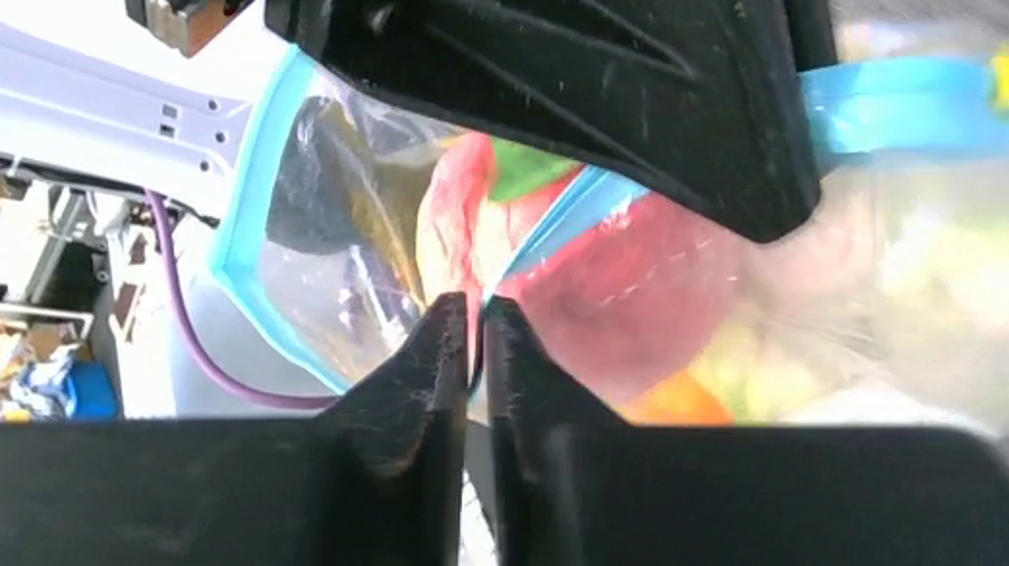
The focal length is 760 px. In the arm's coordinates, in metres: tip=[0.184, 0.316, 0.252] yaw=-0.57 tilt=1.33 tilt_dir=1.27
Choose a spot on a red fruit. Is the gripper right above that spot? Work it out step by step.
Red fruit: pixel (623, 308)
Where the gripper would land: (901, 406)
Offset right in the picture ≈ 0.019 m (as if seen from straight overhead; perspective puts the point's pixel left of the landing spot)
Offset up in the picture ≈ 0.002 m
Picture right, in the arm's axes = (cos(yaw), sin(yaw)) = (cos(-0.57), sin(-0.57)) = (0.842, -0.540)
Picture up, in the arm's axes = (-sin(yaw), cos(yaw)) = (0.540, 0.842)
Move = offset right · picture right + offset up · picture up = 0.019 · (0.842, -0.540) + 0.002 · (0.540, 0.842) = (0.017, -0.009) m
Goal = tip + move = (0.184, 0.316) + (0.017, -0.009) = (0.201, 0.307) m
Length of the move = √(0.017² + (-0.009)²) = 0.019 m
Lined up (within 0.02 m)? 0.019 < 0.02, so yes
